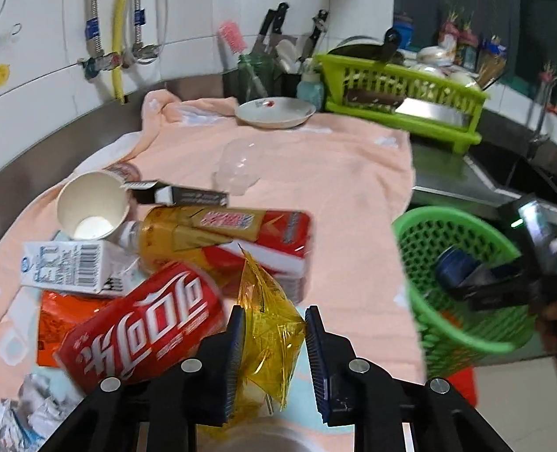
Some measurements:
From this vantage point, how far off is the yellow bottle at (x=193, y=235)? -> approximately 198 millimeters
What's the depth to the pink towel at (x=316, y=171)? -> approximately 403 millimeters
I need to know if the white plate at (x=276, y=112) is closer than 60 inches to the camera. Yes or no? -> yes
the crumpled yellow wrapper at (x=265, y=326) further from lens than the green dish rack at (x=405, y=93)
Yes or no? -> no
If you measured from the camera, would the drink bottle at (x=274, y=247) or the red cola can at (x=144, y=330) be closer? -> the red cola can
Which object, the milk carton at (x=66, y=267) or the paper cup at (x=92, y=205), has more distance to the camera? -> the paper cup
